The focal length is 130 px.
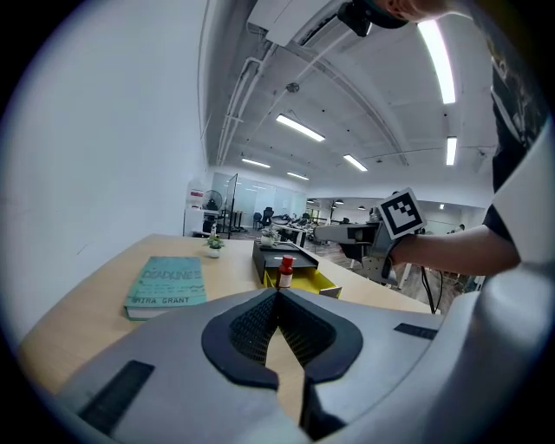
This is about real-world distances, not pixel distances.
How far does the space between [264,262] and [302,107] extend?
3.824 m

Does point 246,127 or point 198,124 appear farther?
point 246,127

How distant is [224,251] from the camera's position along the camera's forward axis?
63.6cm

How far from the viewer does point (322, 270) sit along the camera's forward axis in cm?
60.7

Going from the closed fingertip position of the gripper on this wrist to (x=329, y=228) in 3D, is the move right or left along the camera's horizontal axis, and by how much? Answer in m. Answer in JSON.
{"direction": "right", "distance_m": 0.090}

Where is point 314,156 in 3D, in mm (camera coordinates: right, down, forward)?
(1618, -2906, 5347)

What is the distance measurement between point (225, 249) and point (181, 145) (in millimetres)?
1296

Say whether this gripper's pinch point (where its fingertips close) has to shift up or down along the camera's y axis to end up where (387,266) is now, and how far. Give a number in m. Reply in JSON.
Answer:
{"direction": "down", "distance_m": 0.026}

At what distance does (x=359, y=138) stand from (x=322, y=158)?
211.6 centimetres

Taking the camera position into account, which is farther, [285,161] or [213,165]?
[285,161]

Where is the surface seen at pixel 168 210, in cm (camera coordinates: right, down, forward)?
(-108.9, -11.6, 108.4)

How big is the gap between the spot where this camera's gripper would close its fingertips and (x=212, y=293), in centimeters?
30.6

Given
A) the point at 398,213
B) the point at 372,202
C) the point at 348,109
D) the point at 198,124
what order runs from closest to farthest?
1. the point at 398,213
2. the point at 198,124
3. the point at 348,109
4. the point at 372,202

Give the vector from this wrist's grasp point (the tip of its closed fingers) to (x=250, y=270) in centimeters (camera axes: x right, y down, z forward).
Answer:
(-11.6, 14.0, 38.0)

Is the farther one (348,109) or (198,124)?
(348,109)

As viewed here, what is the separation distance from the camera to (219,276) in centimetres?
40.4

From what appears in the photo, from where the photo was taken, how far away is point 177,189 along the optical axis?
1.304m

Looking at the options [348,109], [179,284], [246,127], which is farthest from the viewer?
[246,127]

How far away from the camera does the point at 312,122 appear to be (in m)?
3.207

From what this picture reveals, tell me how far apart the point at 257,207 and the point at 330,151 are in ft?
12.938

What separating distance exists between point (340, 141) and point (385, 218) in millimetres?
4964

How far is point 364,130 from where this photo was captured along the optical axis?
2.865 meters

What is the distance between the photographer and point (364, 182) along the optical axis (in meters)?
4.657

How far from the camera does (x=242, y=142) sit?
5070mm

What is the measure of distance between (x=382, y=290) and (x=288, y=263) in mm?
443

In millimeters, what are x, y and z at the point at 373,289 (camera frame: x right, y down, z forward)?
(392, 277, 434)

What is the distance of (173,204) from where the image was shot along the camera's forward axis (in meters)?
1.234
